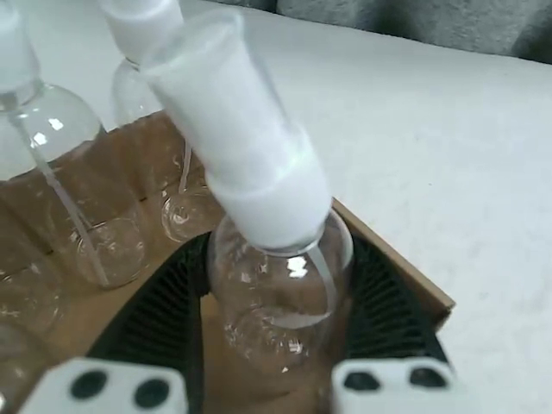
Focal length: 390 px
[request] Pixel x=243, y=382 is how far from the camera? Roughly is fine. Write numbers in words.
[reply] eighteen centimetres
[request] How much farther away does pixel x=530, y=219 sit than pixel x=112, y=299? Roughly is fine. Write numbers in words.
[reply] four centimetres
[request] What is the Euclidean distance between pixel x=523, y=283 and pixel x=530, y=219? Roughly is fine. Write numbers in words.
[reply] five centimetres
